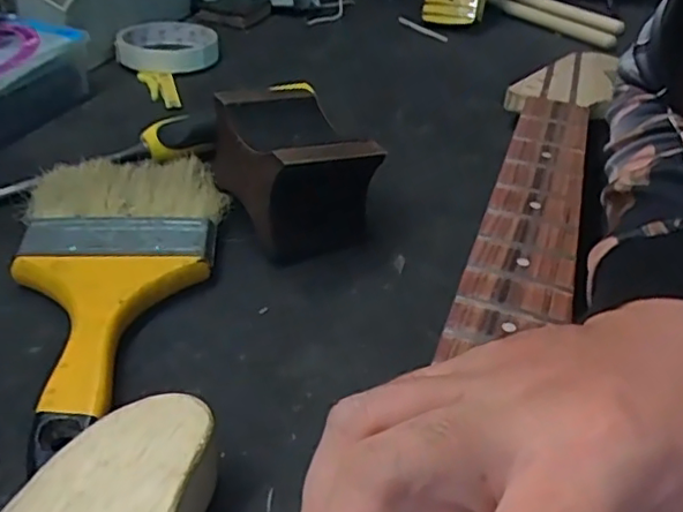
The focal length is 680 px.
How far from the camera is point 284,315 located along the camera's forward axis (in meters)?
0.344

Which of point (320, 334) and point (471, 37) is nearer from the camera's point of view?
point (320, 334)

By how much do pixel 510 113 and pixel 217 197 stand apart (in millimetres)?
255

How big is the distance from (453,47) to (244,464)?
1.676 ft

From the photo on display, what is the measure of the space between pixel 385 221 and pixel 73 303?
18.2cm

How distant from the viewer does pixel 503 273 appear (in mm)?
312

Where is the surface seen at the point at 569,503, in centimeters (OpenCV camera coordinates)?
(5.3, 5.8, 16.0)

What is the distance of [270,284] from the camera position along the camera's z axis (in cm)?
36.2

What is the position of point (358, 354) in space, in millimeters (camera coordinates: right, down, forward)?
(8, 47, 325)

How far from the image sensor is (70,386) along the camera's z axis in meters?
0.279

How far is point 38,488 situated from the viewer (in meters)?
0.221

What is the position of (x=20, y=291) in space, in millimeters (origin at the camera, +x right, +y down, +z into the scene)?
(-163, 18, 346)

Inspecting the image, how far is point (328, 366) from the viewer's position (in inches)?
12.55

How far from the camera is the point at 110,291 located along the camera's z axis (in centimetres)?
32.3

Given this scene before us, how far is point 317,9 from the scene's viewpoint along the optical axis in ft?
2.349

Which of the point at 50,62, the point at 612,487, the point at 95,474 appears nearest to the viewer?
the point at 612,487

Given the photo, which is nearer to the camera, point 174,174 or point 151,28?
point 174,174

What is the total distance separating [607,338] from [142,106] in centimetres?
41.3

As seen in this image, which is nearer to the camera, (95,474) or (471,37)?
(95,474)

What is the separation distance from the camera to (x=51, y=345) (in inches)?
12.58

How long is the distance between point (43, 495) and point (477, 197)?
1.016ft

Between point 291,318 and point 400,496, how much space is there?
184mm

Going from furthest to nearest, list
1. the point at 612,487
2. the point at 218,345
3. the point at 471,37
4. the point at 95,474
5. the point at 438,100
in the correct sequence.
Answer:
the point at 471,37
the point at 438,100
the point at 218,345
the point at 95,474
the point at 612,487
